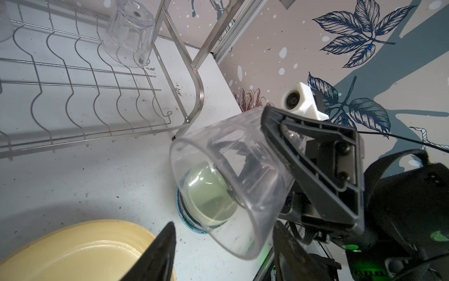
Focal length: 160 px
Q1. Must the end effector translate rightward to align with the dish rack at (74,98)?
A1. No

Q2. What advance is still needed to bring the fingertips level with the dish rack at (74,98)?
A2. Approx. 229 millimeters.

